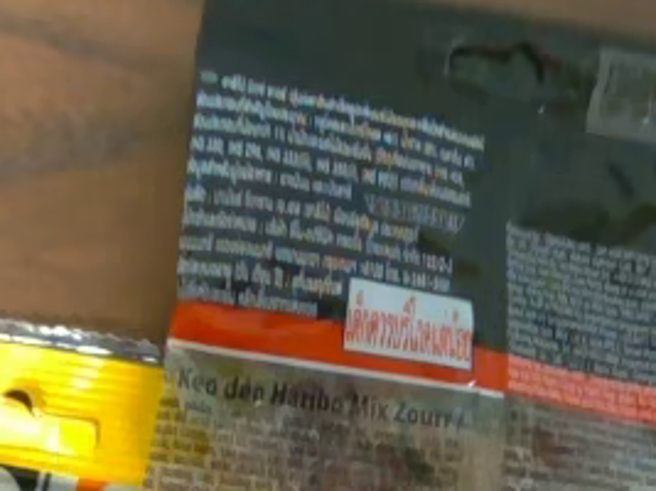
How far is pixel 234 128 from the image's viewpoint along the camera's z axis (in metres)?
0.139

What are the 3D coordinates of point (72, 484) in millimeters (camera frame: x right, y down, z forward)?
(-40, 38, 122)

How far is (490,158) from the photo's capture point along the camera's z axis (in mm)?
150

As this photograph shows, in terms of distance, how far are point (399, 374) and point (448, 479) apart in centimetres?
1.9

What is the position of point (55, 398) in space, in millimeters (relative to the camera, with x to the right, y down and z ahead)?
(-45, 25, 128)

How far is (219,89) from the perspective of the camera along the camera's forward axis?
0.140 metres

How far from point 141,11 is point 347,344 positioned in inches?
2.88

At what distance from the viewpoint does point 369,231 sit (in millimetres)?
139

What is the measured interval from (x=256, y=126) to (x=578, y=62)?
65 millimetres

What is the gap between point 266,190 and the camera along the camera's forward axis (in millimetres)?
136

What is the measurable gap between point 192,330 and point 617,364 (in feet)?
0.254

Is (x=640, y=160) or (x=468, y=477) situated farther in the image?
(x=640, y=160)

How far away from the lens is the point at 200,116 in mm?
137

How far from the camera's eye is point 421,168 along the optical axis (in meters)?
0.146

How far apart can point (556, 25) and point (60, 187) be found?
0.325ft

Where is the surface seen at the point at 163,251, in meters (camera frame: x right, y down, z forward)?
(-0.030, 0.001, 0.143)

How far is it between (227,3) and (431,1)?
0.129 ft

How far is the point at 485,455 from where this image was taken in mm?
133

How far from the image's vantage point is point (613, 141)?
157 mm
